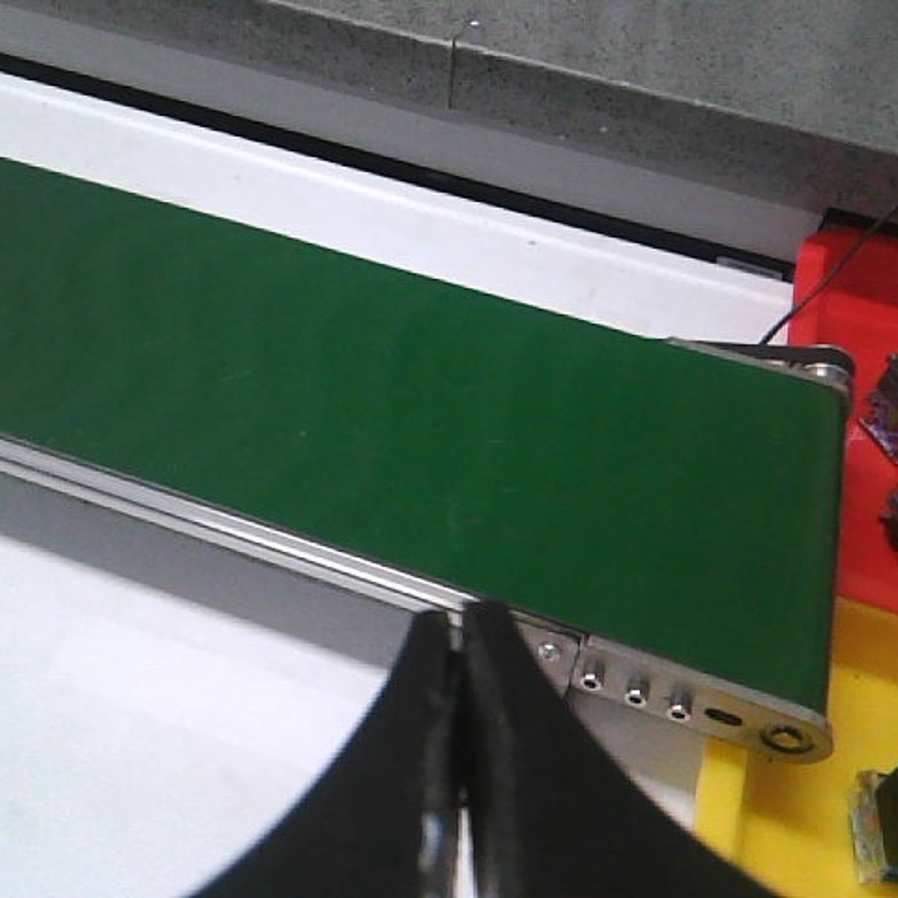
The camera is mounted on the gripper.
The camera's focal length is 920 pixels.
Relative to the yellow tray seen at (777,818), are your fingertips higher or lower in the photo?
higher
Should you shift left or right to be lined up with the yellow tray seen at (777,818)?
right
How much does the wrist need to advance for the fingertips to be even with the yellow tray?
about 16.3 cm
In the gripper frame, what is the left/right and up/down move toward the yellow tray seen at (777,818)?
11.1 cm to the right, 17.4 cm down
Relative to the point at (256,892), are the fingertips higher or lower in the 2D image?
higher
